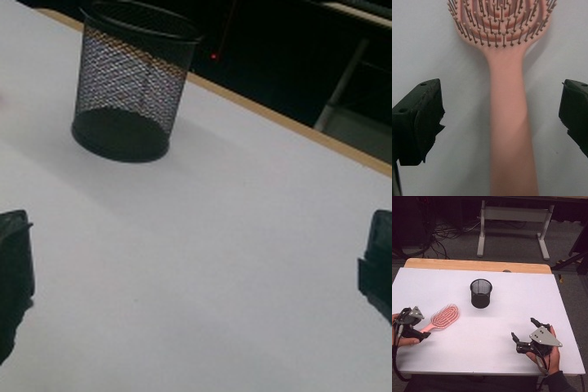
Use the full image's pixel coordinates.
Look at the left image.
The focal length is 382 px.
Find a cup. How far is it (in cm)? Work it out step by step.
Pixel: (133, 81)
Edges: (80, 69), (180, 94)
Size in pixels = √((180 - 80)² + (94 - 69)²) = 103 px
True size ≈ 7.4 cm
Depth = focal length × true size / size in pixels = 382 × 7.4 / 103 = 27.4 cm
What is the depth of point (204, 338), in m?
0.184
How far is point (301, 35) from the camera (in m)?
1.588
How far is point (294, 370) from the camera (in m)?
0.182
